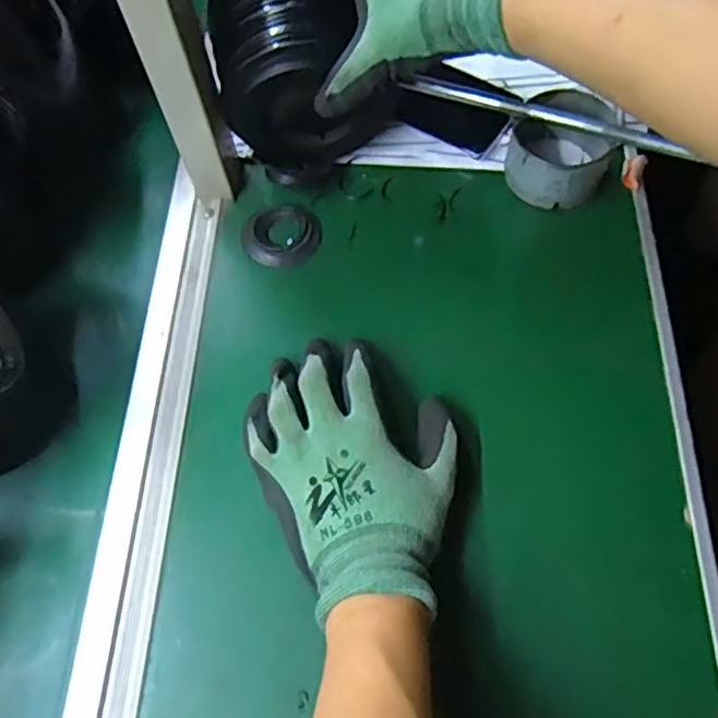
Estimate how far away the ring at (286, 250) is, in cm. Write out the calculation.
Endpoints: (240, 237), (321, 237)
True size ~ 6.2 cm
Size in the image = 321 - 240 = 81 px
Focal length ~ 660 px
Distance from the camera = focal length * true size / size in the image = 660 * 6.2 / 81 = 50.5 cm
